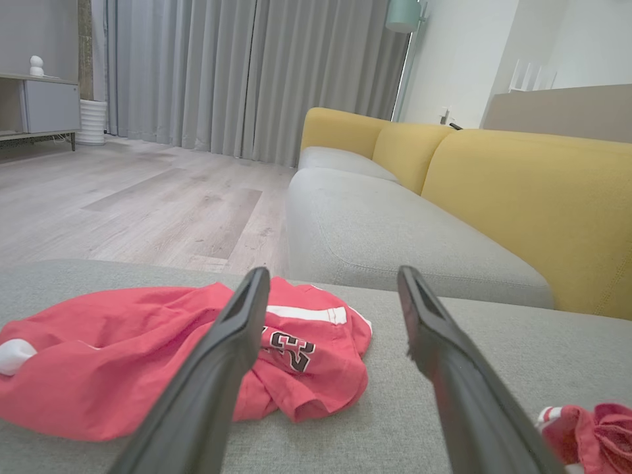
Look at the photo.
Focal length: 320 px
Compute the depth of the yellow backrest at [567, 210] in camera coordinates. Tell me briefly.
The camera sees the yellow backrest at [567, 210] at a depth of 0.75 meters.

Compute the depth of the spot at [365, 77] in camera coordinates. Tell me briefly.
The camera sees the spot at [365, 77] at a depth of 3.45 meters.

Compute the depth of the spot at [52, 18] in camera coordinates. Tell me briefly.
The camera sees the spot at [52, 18] at a depth of 2.45 meters.

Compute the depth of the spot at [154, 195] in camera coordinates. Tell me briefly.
The camera sees the spot at [154, 195] at a depth of 1.86 meters.

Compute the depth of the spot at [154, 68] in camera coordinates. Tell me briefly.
The camera sees the spot at [154, 68] at a depth of 3.31 meters.

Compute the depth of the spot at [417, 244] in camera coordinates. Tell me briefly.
The camera sees the spot at [417, 244] at a depth of 0.70 meters.

